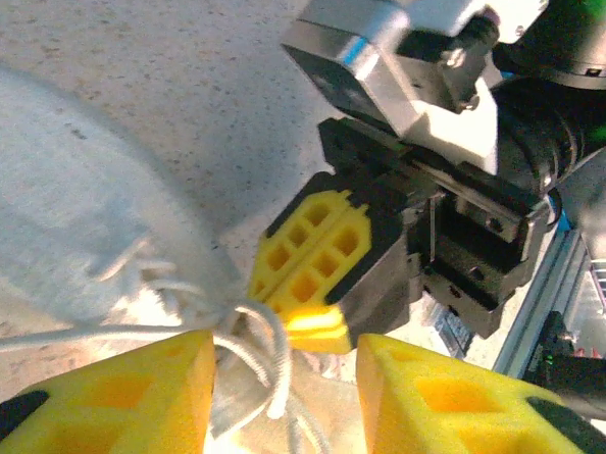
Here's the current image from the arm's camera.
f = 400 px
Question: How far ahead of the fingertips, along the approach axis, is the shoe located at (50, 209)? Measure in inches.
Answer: 2.8

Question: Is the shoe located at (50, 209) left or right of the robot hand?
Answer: left

